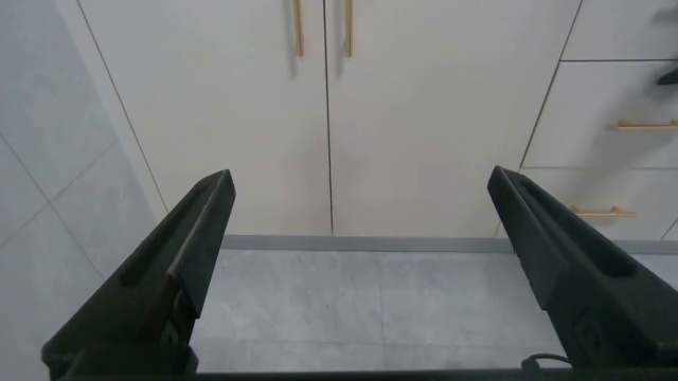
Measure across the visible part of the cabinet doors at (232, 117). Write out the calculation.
Actual span ~ 41.3 cm
Endpoints: (128, 117), (326, 117)
Span in pixels = 326 - 128 = 198 px
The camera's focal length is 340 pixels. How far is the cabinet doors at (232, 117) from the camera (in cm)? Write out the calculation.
Distance = focal length * actual span / span in pixels = 340 * 41.3 / 198 = 70.9 cm
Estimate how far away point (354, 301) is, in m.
0.898
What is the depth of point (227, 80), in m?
0.648
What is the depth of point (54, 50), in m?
0.568
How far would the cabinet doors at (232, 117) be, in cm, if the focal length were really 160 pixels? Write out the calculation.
Distance = focal length * actual span / span in pixels = 160 * 41.3 / 198 = 33.4 cm
